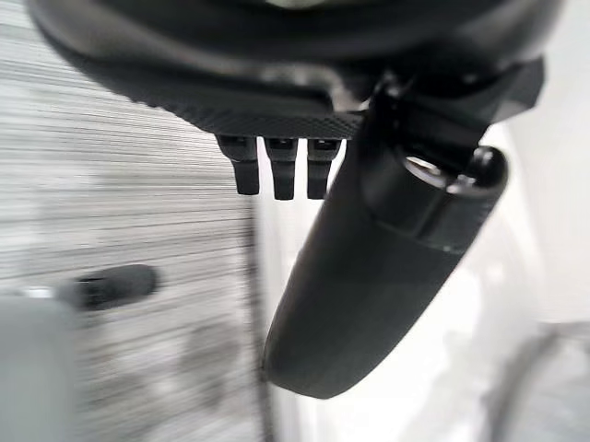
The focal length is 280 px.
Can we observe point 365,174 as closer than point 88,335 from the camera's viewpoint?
Yes

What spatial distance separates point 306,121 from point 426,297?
0.055 m

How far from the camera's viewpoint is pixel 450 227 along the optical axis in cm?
6.0

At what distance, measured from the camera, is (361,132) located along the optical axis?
0.061 m

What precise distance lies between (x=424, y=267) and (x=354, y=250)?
0.055 ft

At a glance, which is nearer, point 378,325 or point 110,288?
point 378,325

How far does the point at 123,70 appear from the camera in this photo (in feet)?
0.170

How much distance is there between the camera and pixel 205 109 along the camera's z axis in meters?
0.061

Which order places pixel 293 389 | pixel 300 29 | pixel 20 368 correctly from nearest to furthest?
pixel 300 29 → pixel 293 389 → pixel 20 368

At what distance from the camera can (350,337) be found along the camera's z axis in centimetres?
8.1

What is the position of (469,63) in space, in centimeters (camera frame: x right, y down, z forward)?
(2.7, -2.8, 4.7)

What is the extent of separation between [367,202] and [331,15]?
0.034m

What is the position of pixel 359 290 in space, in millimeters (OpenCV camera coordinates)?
(13, 15, 72)

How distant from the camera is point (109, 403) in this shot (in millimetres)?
178

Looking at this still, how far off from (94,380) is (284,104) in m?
0.213

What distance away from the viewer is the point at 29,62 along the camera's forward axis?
189 millimetres

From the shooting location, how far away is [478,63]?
4.7cm

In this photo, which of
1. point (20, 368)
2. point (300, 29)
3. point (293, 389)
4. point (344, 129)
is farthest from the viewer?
point (20, 368)

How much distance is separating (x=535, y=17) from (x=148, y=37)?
0.063 metres

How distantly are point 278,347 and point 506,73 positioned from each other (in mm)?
96

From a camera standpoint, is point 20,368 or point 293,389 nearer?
point 293,389

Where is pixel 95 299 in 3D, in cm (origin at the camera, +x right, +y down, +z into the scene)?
(-14.1, 4.5, 18.5)

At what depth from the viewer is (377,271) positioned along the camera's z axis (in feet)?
0.223
